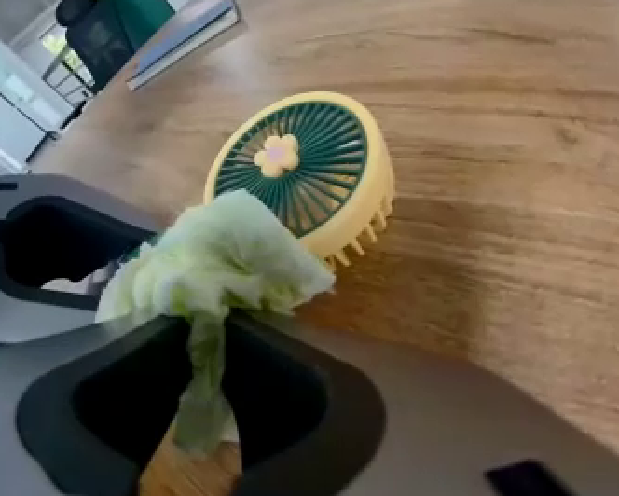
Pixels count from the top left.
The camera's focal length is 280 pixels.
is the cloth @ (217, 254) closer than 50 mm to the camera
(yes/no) no
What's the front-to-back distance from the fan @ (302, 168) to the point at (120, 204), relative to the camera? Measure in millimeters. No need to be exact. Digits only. 21
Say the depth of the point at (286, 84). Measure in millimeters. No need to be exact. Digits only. 196
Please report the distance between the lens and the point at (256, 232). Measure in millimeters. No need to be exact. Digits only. 98
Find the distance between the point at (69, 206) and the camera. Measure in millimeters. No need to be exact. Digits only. 116
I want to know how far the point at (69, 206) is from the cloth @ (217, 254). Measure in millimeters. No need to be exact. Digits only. 97
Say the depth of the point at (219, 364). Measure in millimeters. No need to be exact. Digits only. 108
